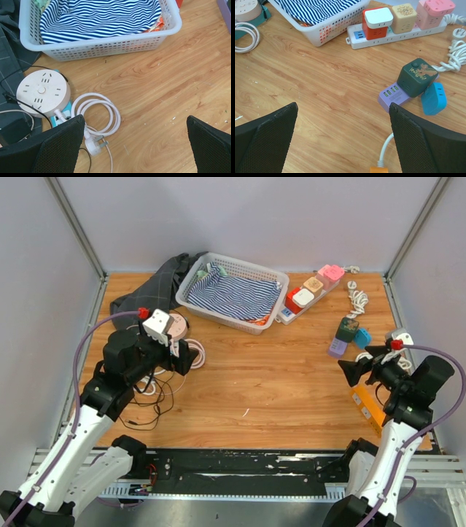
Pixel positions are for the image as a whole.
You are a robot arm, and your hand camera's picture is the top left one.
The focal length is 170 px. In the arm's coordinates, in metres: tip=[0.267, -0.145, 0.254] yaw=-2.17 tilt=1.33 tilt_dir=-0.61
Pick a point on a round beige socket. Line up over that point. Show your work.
Round beige socket: at (42, 92)
Going straight down, the gripper lands at: (130, 153)
Error right in the image ~ -0.183 m
Error up in the image ~ 0.104 m
Image right, in the arm's axes = (cos(yaw), sin(yaw)) = (cos(-2.17), sin(-2.17)) = (-0.564, -0.826)
Image up, in the arm's axes = (-sin(yaw), cos(yaw)) = (0.826, -0.564)
Move = error right * image right + error up * image up = -0.183 * (-0.564, -0.826) + 0.104 * (0.826, -0.564) = (0.189, 0.093) m
Target = tip + move = (0.267, -0.145) + (0.189, 0.093) = (0.456, -0.052) m
Distance to move = sqrt(0.189**2 + 0.093**2) = 0.211 m
Already lined up (within 0.02 m)? 0.211 >= 0.02, so no
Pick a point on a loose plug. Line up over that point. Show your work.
Loose plug: at (93, 144)
Going straight down, the gripper lands at: (130, 153)
Error right in the image ~ -0.071 m
Error up in the image ~ 0.008 m
Image right, in the arm's axes = (cos(yaw), sin(yaw)) = (cos(-2.17), sin(-2.17)) = (-0.564, -0.826)
Image up, in the arm's axes = (-sin(yaw), cos(yaw)) = (0.826, -0.564)
Move = error right * image right + error up * image up = -0.071 * (-0.564, -0.826) + 0.008 * (0.826, -0.564) = (0.047, 0.054) m
Target = tip + move = (0.267, -0.145) + (0.047, 0.054) = (0.314, -0.091) m
Distance to move = sqrt(0.047**2 + 0.054**2) = 0.072 m
Already lined up (within 0.02 m)? 0.072 >= 0.02, so no
